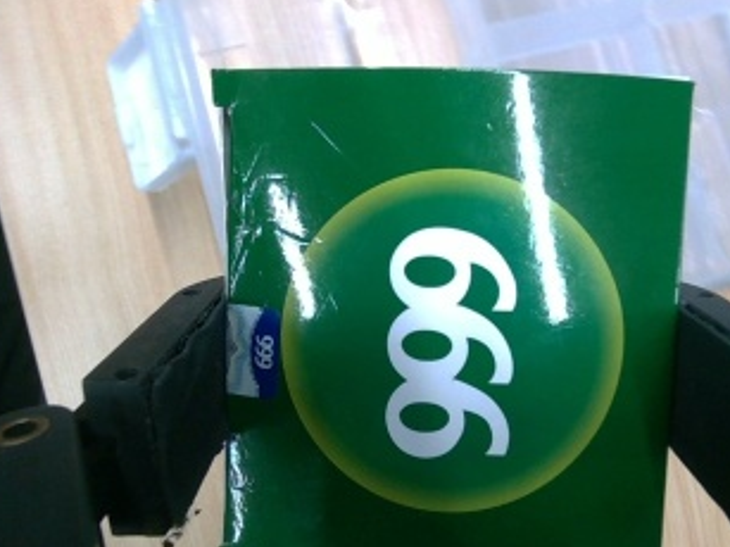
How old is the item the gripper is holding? The photo doesn't show its age, so I can't tell.
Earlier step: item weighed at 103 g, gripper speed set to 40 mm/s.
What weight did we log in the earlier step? 103 g
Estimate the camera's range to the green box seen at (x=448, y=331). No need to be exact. Roughly 3in
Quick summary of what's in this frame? A black gripper is holding a glossy green box printed with 999 (sideways) in a yellow-green ring, above a light wood surface with clear plastic containers behind it.
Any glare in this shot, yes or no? Yes
